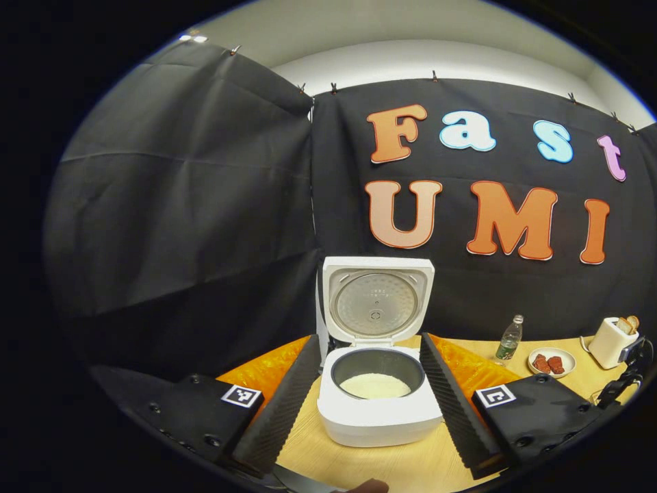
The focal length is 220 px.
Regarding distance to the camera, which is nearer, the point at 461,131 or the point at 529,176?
the point at 529,176

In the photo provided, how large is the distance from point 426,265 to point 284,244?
0.681 m

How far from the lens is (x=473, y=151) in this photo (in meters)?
0.653

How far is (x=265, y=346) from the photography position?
84.5cm

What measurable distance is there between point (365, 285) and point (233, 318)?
537mm

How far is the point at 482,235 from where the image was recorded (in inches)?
25.96

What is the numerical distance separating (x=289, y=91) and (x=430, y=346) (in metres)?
1.350

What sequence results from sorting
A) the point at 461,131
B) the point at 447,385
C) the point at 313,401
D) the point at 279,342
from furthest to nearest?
the point at 279,342 → the point at 461,131 → the point at 313,401 → the point at 447,385

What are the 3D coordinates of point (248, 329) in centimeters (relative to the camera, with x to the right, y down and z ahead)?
(-33.0, 36.0, 77.1)

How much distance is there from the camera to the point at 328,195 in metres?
1.105

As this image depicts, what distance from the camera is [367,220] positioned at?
99.6cm

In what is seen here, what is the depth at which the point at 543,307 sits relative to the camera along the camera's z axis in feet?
1.671

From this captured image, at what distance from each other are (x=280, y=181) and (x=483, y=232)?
0.874 m

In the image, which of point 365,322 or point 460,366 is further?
point 365,322

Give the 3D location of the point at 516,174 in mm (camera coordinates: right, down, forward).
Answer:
(687, -320, 555)

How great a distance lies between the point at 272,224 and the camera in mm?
889

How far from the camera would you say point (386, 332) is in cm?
51.1

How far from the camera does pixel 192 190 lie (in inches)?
21.75

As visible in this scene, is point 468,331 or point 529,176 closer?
point 529,176

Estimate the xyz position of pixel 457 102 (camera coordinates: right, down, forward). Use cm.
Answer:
(53.1, -75.3, 64.9)

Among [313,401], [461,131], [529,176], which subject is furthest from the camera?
[461,131]

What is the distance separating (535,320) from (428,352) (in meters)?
0.888

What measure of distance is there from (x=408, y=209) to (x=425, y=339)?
2.672 feet
